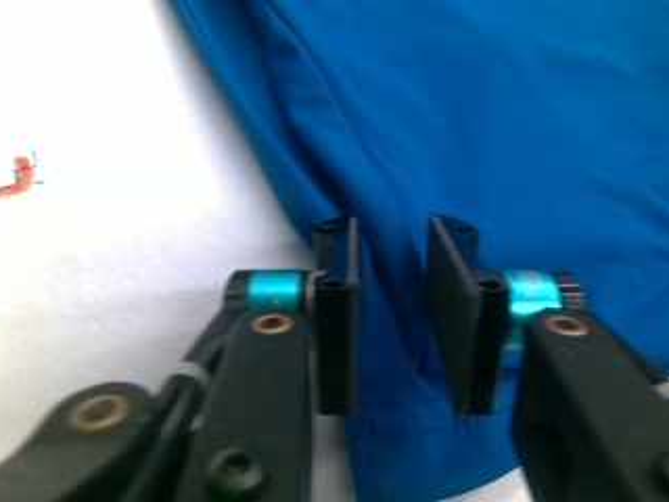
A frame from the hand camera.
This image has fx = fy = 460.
**What's the as-the-crow-flies distance from the point at 243,289 to the cloth at 536,126?
[1] 134 mm
[2] 83 mm**
[1] 134 mm

**What's the as-the-crow-flies distance from the point at 354,400 to the point at 364,113?
[1] 79 mm
[2] 48 mm
[3] 29 mm
[4] 18 mm**
[1] 79 mm

**What's the as-the-crow-flies distance from the point at 78,111 to the point at 55,95?**
7 mm

**What's the as-the-crow-flies distance from the point at 421,295 to the point at 479,337?
[1] 26 mm
[2] 66 mm
[3] 42 mm**
[1] 26 mm

**For this image, determine the depth of the point at 243,289.
[1] 81 mm
[2] 120 mm**
[1] 81 mm

**The cloth at 536,126 is how far from the camera?
[1] 277 mm
[2] 98 mm
[3] 164 mm**
[3] 164 mm

